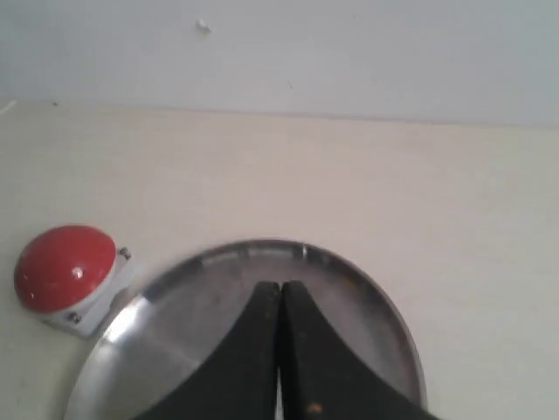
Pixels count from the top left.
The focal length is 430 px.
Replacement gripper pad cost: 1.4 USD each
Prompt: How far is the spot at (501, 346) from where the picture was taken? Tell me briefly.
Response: Roughly 28.9 centimetres from the viewpoint.

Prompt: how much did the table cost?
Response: Can't tell from the photo

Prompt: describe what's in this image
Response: A round grey metallic plate or tray sits on a pale tabletop next to a red dome on a light base, with dark gripper fingers at the bottom of the frame.

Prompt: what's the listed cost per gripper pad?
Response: The listed cost is 1.4 USD per pad.

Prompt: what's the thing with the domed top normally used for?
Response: Pressing, as a push button

